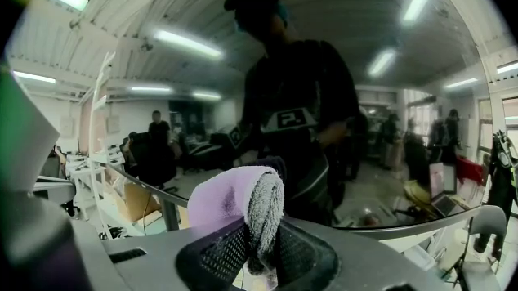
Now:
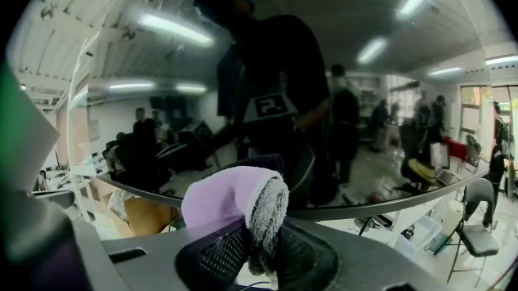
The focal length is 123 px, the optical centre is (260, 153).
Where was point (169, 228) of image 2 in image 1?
[159, 214]
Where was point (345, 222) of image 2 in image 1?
hidden
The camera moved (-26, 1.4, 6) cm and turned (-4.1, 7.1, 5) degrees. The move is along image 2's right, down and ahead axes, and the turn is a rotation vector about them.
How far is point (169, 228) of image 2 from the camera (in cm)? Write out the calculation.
In image 1: (159, 214)
Lens distortion: too large to triangulate
Depth ≈ 56.3 cm
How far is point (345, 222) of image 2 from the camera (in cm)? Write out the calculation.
In image 1: hidden, so can't triangulate
Depth ≈ 53.1 cm
